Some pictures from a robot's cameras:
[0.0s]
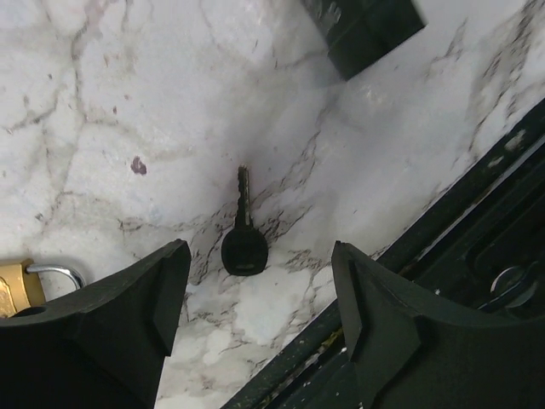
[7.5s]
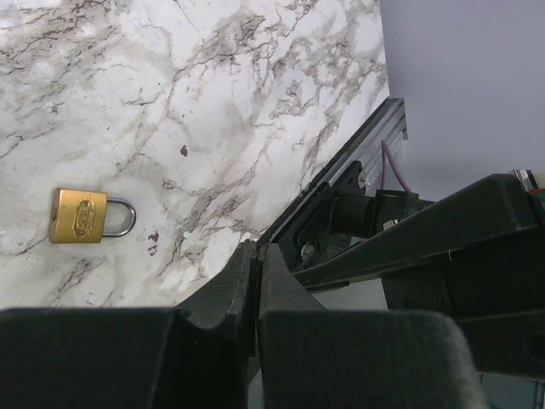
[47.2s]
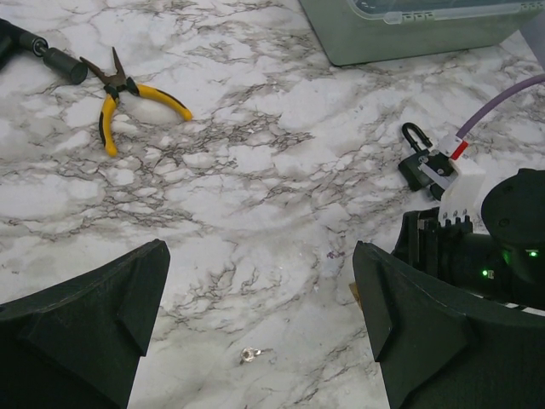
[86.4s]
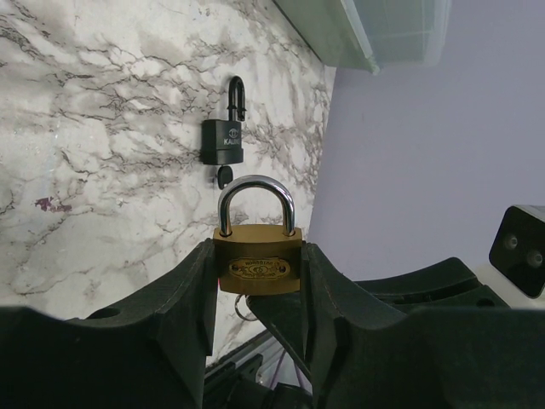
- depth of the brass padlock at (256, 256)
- approx. 5.3 in
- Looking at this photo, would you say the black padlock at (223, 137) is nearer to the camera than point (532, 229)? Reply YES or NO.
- NO
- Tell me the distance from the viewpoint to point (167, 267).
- approx. 13.7 in
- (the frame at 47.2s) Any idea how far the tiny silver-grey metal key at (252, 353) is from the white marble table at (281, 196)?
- approx. 7.5 in
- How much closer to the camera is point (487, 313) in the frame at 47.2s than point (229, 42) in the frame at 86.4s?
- 12.2 in
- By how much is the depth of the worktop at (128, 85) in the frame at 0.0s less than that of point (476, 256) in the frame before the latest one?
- 4.7 in
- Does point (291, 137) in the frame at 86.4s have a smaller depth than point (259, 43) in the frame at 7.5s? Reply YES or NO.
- NO
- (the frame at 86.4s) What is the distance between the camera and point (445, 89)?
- approx. 27.3 in
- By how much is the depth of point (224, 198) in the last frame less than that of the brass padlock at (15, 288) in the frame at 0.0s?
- 1.9 in
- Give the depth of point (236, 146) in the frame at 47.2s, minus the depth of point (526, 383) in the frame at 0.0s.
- 15.7 in
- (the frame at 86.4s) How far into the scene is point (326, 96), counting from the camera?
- approx. 28.6 in
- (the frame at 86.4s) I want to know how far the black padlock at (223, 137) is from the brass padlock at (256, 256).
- approx. 9.7 in
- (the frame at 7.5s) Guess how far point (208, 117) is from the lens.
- approx. 12.2 in
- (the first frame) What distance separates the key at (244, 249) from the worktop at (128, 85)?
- approx. 4.1 in
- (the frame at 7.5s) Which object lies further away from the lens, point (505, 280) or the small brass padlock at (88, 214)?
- the small brass padlock at (88, 214)
